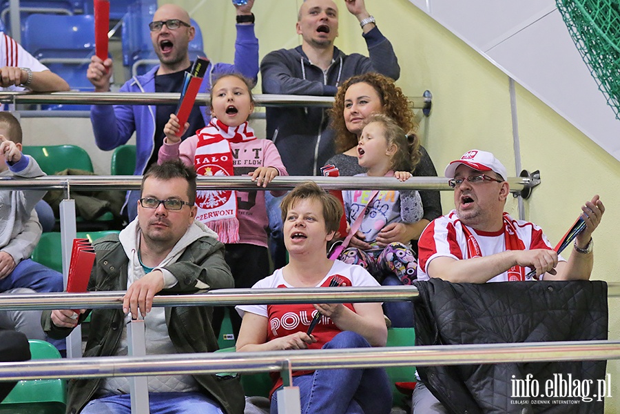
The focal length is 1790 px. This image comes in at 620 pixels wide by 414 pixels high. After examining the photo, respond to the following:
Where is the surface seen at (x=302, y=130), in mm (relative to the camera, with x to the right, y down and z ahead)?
(-34, -328, 7648)

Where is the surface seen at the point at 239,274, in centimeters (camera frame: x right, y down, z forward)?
(-26, 25, 648)

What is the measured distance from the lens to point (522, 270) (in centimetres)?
522

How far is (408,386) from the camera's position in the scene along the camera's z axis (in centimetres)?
539

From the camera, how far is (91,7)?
1080 centimetres

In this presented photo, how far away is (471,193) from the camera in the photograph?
5.24 m

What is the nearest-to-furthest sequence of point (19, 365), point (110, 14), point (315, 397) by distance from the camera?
point (19, 365) → point (315, 397) → point (110, 14)

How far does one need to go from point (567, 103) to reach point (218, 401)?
71.4 inches

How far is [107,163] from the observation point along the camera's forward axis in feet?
28.6

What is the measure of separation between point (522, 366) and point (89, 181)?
1.57 m

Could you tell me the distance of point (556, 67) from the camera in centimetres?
606

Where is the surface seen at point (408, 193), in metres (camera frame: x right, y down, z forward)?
(0.36, -0.05, 6.48)

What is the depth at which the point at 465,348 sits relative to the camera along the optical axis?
11.5 feet

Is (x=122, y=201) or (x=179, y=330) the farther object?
(x=122, y=201)

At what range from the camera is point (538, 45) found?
6.23 meters

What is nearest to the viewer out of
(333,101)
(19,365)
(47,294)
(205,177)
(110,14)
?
(19,365)

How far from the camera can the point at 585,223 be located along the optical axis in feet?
15.2

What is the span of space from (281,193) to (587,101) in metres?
1.42

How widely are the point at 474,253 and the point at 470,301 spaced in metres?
0.62

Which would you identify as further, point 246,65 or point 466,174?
point 246,65

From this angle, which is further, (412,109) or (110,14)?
(110,14)

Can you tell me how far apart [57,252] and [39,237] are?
23.5 inches

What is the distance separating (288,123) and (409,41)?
907mm
